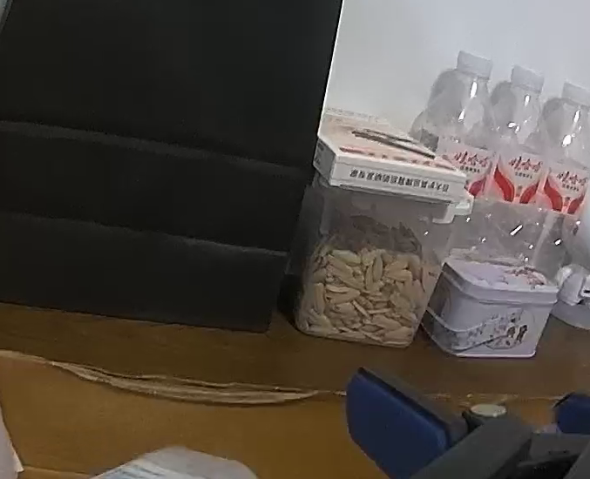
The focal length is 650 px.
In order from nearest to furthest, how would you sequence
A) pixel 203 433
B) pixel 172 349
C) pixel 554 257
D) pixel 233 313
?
pixel 203 433 < pixel 172 349 < pixel 233 313 < pixel 554 257

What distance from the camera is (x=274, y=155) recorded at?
43.1 cm

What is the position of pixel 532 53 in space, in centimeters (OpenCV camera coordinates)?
(23.6, -17.2, 58.2)

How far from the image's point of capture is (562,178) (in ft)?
1.915

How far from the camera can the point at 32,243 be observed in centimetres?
41.5

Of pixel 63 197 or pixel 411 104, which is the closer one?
pixel 63 197

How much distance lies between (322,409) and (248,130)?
0.201 meters

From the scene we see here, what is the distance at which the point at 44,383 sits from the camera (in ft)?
0.839

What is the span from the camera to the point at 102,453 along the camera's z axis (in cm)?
27.7

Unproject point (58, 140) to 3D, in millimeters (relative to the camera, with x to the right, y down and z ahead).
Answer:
(-151, -64, 397)

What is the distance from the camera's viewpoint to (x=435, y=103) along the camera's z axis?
1.866ft

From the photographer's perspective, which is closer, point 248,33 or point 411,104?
point 248,33

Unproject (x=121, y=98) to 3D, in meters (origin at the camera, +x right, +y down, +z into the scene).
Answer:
(-0.110, -0.091, 0.401)

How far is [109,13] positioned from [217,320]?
22.5 cm

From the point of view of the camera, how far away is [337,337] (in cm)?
48.8

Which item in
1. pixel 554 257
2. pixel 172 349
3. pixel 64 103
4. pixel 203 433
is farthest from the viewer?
pixel 554 257

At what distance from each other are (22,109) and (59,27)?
59mm

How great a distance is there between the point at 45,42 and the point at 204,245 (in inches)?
6.79

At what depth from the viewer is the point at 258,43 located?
404 mm

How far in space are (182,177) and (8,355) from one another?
7.98 inches

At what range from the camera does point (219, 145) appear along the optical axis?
423 mm

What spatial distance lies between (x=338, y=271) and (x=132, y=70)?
0.199 meters

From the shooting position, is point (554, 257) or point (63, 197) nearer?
point (63, 197)
